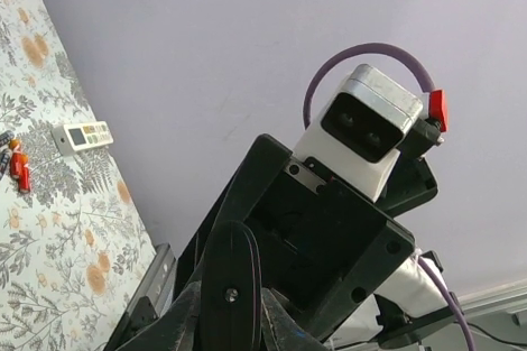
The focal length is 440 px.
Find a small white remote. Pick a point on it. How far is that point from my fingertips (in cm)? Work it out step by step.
Where the fingertips would meet: pixel (230, 295), depth: about 14.9 cm
Small white remote: pixel (75, 137), depth: about 56.3 cm
Ahead = object depth - fingertip depth = 56.3 - 14.9 = 41.4 cm
Right of the fingertips: about -20.3 cm
Down from the fingertips: about -15.2 cm
Total distance = sqrt(ahead^2 + right^2 + down^2) = sqrt(41.4^2 + (-20.3)^2 + (-15.2)^2) = 48.5 cm
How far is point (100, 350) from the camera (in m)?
0.500
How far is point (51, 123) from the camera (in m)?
0.550
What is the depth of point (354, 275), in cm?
24.2
